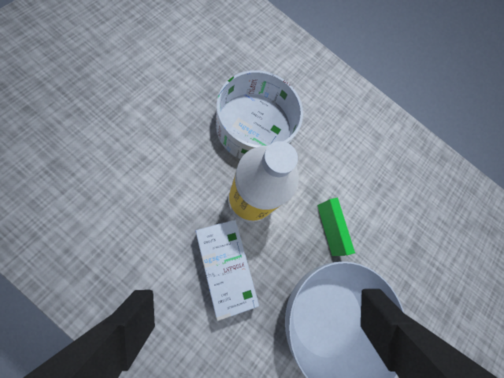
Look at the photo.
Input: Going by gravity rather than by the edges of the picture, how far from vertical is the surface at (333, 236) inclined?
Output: approx. 0°
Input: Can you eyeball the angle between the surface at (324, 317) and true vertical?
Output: approx. 90°
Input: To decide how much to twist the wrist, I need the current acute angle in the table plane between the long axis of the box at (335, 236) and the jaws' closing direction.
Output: approx. 77°
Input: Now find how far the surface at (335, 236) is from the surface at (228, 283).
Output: approx. 16.4 cm
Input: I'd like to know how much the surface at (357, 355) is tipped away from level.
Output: approx. 53°
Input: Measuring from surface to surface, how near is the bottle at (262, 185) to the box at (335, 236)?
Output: approx. 7.2 cm
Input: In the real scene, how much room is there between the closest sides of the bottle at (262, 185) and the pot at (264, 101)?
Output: approx. 2.6 cm
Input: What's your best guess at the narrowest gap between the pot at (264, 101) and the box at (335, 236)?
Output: approx. 10.0 cm
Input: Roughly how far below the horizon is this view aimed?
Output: approx. 72°
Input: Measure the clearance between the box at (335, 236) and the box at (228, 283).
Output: approx. 13.2 cm
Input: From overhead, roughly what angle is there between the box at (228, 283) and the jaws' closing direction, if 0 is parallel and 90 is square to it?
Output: approx. 74°
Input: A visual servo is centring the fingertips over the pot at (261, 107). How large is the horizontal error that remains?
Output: approx. 23.6 cm
